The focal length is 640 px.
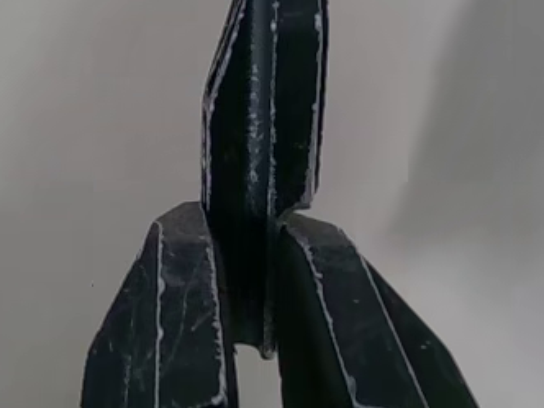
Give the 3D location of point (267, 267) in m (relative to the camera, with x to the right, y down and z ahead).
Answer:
(-0.001, 0.009, 0.092)

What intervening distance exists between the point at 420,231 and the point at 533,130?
0.104 feet

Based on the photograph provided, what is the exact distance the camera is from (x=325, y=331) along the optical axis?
0.228ft

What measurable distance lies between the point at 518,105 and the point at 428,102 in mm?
19

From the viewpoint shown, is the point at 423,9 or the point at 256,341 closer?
the point at 256,341

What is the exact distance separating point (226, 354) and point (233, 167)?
34 millimetres

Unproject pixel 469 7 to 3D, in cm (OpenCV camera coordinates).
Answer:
(4.3, -4.3, 14.2)

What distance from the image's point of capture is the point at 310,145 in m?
0.09

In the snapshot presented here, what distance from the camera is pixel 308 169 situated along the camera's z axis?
0.09 meters

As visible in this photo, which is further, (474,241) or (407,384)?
(474,241)

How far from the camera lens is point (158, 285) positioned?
7.2cm

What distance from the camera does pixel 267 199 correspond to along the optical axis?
0.299ft

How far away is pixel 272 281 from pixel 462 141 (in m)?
0.07

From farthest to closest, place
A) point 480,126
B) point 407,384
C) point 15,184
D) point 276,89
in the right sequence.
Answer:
point 15,184 → point 480,126 → point 276,89 → point 407,384

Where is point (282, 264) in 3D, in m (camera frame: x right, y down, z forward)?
(0.001, 0.008, 0.088)

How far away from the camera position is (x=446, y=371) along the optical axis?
2.68 inches

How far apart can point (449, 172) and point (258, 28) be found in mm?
72

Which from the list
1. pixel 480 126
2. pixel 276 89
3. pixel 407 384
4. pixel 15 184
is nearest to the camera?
pixel 407 384

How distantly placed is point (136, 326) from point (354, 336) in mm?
23

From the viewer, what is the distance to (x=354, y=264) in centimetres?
8.0

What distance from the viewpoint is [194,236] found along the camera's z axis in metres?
0.08

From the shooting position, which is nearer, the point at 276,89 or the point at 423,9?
the point at 276,89

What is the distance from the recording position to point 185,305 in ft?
0.23
